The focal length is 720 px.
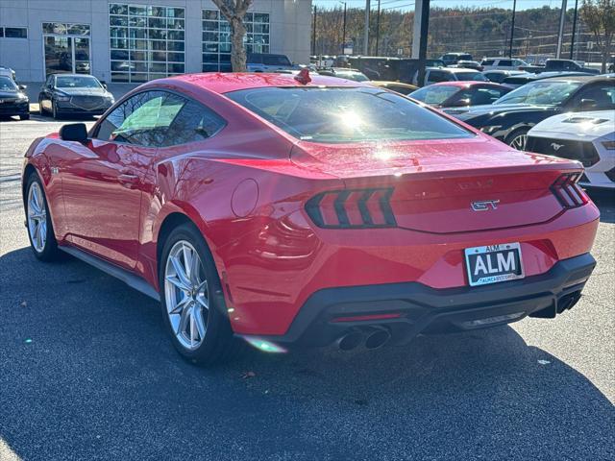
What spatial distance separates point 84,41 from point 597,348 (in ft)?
134

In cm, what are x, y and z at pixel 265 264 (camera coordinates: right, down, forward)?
(-19, 16, 333)

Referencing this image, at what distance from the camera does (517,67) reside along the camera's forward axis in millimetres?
43094

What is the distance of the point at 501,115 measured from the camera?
10773 millimetres

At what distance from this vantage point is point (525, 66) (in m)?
38.8

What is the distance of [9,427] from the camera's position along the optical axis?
328 centimetres

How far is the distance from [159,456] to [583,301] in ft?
11.3

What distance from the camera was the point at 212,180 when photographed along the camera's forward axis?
369 cm

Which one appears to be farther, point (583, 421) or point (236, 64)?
point (236, 64)

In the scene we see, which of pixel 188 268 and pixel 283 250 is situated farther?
pixel 188 268

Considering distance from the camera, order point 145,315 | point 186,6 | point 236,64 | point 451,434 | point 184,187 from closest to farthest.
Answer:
1. point 451,434
2. point 184,187
3. point 145,315
4. point 236,64
5. point 186,6

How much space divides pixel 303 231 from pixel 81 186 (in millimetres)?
2567

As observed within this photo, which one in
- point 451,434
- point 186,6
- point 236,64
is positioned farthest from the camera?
point 186,6

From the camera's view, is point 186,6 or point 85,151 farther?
point 186,6

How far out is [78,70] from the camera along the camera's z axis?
4122 centimetres

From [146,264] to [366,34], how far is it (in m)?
56.8

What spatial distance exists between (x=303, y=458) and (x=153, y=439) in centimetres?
68

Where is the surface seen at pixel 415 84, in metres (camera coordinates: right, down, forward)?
(3.63, -4.92, 24.23)

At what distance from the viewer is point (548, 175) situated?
12.1ft

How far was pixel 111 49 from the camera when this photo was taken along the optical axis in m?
41.8

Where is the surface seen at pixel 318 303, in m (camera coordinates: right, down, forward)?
(0.05, 0.32, 3.18)

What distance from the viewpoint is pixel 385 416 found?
343cm

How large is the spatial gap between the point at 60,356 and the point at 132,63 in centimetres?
4098
